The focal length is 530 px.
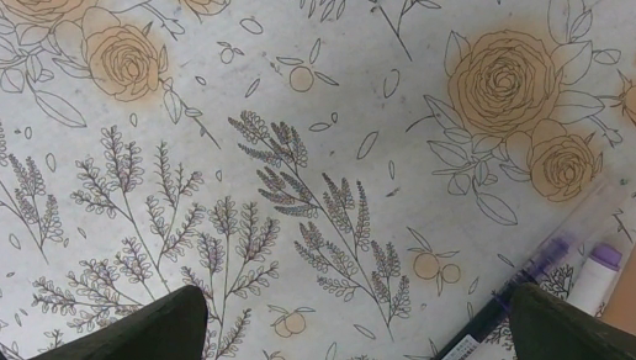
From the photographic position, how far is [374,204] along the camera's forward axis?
21.2 cm

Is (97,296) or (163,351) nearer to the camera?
(163,351)

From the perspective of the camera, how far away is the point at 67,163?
8.41 inches

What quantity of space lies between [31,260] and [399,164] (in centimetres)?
15.3

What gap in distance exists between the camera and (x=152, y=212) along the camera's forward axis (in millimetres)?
216

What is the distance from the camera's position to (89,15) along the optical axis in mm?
204

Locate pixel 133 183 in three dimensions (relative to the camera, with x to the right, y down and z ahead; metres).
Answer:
(-0.071, 0.002, 0.214)

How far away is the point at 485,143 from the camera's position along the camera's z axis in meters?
0.21

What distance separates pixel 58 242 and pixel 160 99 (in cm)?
7.2

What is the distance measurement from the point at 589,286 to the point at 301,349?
0.402ft

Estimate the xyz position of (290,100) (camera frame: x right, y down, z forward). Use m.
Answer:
(-0.010, -0.029, 0.206)

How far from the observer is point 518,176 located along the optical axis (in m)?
0.21

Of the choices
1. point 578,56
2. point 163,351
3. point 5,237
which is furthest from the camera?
point 5,237

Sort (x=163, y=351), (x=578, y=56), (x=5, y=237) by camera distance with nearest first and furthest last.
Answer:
(x=163, y=351), (x=578, y=56), (x=5, y=237)

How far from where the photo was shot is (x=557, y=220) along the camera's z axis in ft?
0.68

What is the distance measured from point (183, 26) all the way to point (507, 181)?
136 millimetres

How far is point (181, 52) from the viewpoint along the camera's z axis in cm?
20.4

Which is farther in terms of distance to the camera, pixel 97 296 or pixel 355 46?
pixel 97 296

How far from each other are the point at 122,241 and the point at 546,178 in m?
0.17

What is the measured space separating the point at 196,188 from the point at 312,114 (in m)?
0.05

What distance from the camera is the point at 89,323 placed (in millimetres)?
226

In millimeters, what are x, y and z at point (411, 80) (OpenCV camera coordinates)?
(36, -37, 203)

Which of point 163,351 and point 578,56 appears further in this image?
point 578,56
